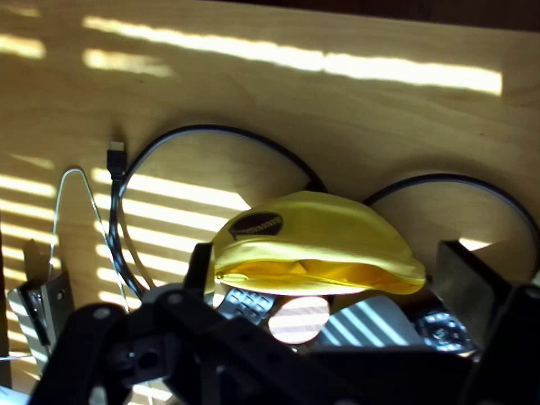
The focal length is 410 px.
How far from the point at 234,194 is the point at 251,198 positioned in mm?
19

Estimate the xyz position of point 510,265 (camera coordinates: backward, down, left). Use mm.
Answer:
(-394, 58, -222)

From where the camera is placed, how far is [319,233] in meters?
0.367

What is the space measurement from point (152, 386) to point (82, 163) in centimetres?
28.5

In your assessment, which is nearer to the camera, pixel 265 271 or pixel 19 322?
pixel 265 271

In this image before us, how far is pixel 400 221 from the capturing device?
1.315 feet

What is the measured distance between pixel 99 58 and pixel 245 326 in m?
0.400

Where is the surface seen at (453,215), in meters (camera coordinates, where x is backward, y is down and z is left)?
(-0.392, 0.012, -0.170)

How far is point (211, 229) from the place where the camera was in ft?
1.439

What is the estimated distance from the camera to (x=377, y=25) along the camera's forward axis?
36.4cm

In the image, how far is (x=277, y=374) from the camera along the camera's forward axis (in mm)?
80

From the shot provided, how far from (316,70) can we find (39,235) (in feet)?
1.208

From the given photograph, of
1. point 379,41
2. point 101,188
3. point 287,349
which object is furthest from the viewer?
point 101,188

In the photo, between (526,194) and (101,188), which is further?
(101,188)

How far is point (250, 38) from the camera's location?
1.260ft

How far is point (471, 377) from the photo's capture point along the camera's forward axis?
0.079 metres

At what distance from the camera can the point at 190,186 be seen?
1.413ft
